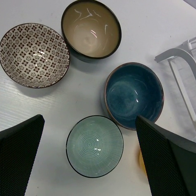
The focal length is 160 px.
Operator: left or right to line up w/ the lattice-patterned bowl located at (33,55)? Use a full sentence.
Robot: Measured against the claw, the lattice-patterned bowl located at (33,55) lies left.
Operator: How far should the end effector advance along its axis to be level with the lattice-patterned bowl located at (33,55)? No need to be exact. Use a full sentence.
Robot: Only counting the approach direction, the lattice-patterned bowl located at (33,55) is forward of the fingertip plane by 7 inches.
